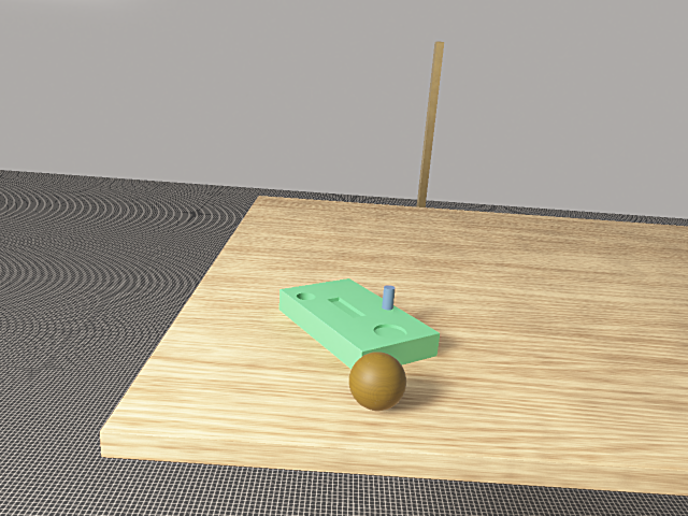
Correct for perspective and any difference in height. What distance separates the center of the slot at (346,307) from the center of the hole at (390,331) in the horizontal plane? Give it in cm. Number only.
8.1

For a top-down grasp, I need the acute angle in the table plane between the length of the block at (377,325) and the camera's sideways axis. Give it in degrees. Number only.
57

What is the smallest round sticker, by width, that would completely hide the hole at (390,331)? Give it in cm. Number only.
3.9

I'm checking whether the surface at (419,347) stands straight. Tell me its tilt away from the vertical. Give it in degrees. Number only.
0

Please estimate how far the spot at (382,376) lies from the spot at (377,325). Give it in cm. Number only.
15.1

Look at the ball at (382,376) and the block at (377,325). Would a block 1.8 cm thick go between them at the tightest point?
Yes.

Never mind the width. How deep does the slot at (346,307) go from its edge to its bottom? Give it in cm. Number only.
0.5

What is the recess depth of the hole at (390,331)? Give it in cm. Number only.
0.4

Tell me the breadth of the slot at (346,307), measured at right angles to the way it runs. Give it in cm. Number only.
1.9

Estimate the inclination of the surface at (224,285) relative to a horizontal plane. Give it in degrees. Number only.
0

